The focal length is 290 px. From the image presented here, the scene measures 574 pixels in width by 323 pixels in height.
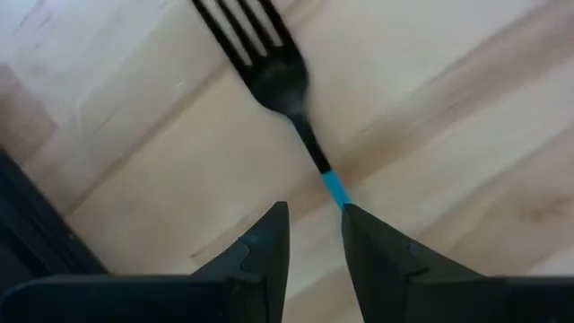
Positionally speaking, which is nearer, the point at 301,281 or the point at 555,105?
the point at 555,105

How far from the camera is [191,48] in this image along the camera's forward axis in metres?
0.119

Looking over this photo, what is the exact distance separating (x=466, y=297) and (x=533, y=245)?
102 millimetres

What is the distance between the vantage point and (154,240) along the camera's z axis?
142 mm

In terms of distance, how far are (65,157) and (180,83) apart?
7.2cm

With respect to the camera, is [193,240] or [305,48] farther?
[193,240]

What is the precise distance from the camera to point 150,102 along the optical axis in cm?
12.7

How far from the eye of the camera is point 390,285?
6.6 cm

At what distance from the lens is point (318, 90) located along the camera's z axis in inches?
4.53

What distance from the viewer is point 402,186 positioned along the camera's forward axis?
4.65 inches

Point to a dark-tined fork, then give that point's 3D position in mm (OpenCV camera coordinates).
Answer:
(269, 62), at (-8, -40, 114)

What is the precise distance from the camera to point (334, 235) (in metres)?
0.127

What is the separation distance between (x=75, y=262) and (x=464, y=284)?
0.535 feet

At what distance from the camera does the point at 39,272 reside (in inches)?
5.12

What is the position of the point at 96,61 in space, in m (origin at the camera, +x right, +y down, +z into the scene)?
(-0.085, -0.045, 0.127)

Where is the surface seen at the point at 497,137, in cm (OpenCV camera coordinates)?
(7.9, -1.0, 10.9)

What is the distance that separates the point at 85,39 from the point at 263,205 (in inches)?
4.19
